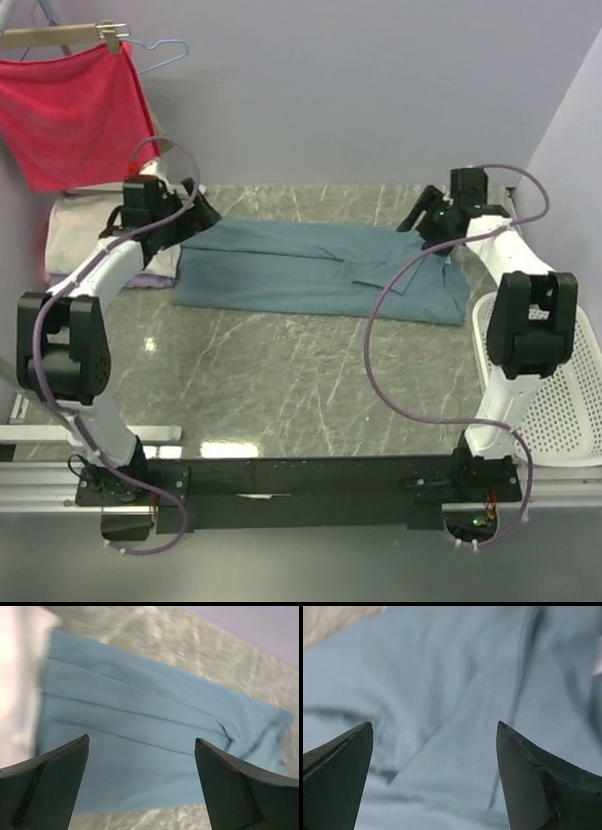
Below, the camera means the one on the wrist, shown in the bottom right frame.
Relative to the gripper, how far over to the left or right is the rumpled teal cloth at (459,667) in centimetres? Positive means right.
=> 1.9
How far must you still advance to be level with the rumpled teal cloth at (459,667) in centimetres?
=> 9.7
